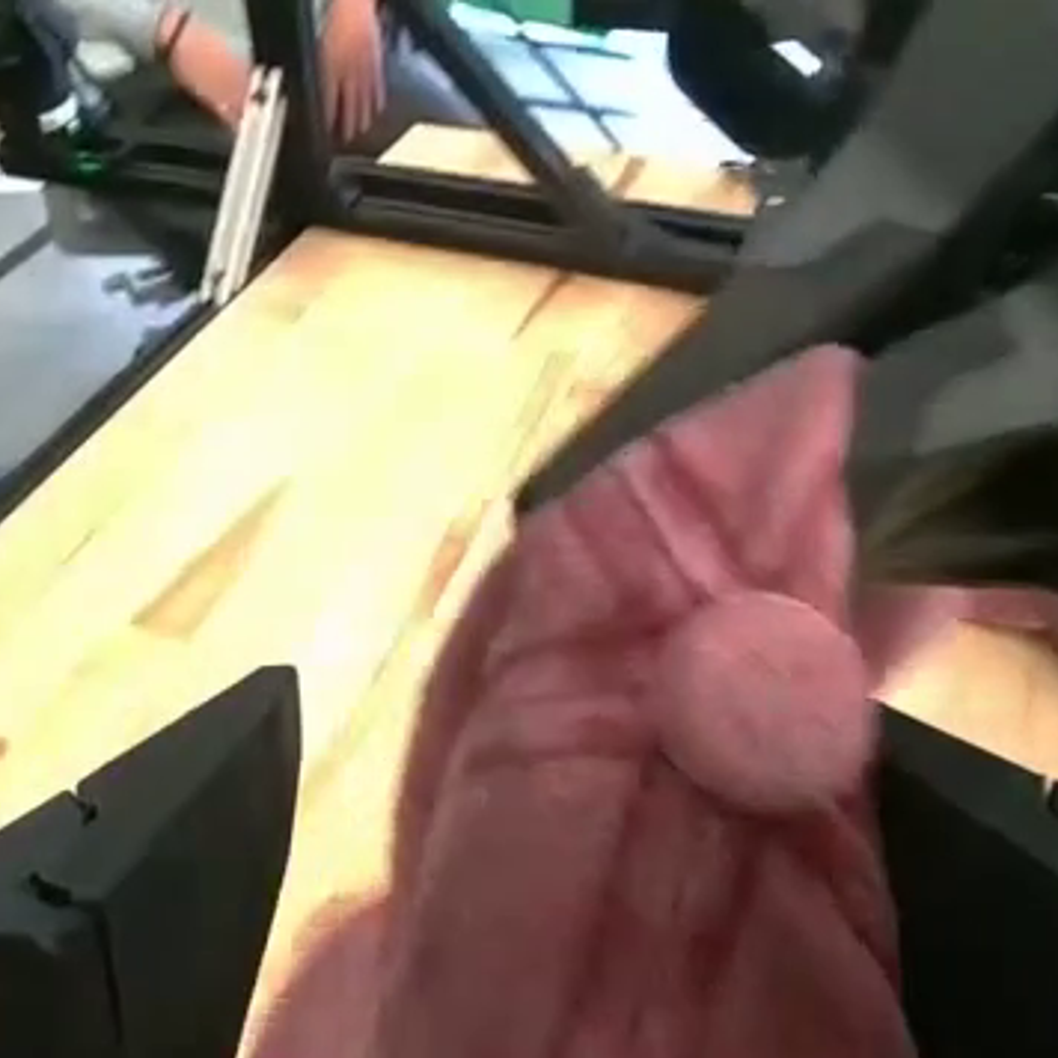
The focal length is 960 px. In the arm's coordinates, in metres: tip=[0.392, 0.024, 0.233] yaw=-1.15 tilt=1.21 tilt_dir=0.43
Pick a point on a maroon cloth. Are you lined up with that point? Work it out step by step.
Maroon cloth: at (628, 922)
Going straight down, the gripper lands at: (545, 700)
Error right in the image ≈ 0.003 m
Error up in the image ≈ -0.035 m
Image right, in the arm's axes = (cos(yaw), sin(yaw)) = (cos(-1.15), sin(-1.15)) = (0.408, -0.913)
Image up, in the arm's axes = (-sin(yaw), cos(yaw)) = (0.913, 0.408)
Move = error right × image right + error up × image up = 0.003 × (0.408, -0.913) + (-0.035) × (0.913, 0.408) = (-0.031, -0.017) m
Goal = tip + move = (0.392, 0.024) + (-0.031, -0.017) = (0.361, 0.007) m
Distance to move = √((-0.031)² + (-0.017)²) = 0.035 m
Lined up (within 0.02 m)? 0.035 ≥ 0.02, so no
